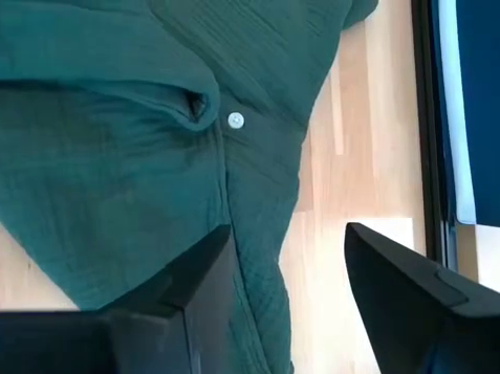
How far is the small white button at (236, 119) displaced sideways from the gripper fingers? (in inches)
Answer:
About 1.0 in left, I think.
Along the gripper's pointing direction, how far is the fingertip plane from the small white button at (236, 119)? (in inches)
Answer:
Something like 6.4 in.
